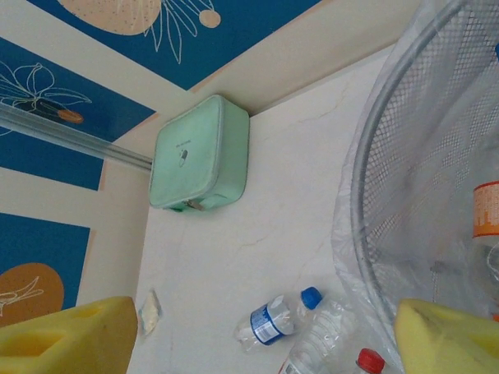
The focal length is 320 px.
Zoomed in at the top of this image and scrolling down, which of the blue-capped bottle at [275, 317] or the orange-labelled bottle at [497, 219] comes into view first? Answer: the orange-labelled bottle
Swiping the orange-labelled bottle at [497, 219] toward the gripper: left or right, from the camera's view? Answer: left
Would it be correct to say the orange-labelled bottle at [497, 219] sits farther from the lens than the red-capped bottle at [370, 362]? Answer: no
If the blue-capped bottle at [275, 317] and the orange-labelled bottle at [497, 219] traded places in a tray, with the orange-labelled bottle at [497, 219] moving to where the blue-capped bottle at [275, 317] is, which way in the image would the orange-labelled bottle at [497, 219] move, right or left? Answer: left
From this camera angle, which side of the red-capped bottle at [370, 362] should you search to find the blue-capped bottle at [275, 317]: right or left? Answer: left
If you set aside whichever of the red-capped bottle at [370, 362] and the orange-labelled bottle at [497, 219] is farther from the camera, is the orange-labelled bottle at [497, 219] what remains? Answer: yes
